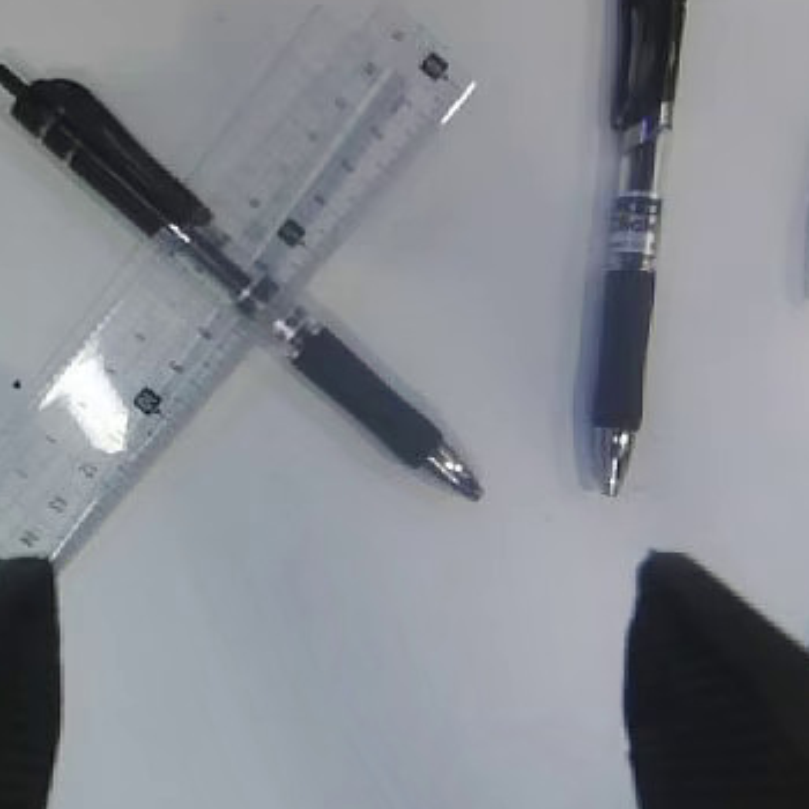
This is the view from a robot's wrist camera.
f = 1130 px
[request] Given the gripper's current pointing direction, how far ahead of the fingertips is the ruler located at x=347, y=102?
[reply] 6.7 inches
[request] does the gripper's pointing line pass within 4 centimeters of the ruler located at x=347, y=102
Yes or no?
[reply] yes
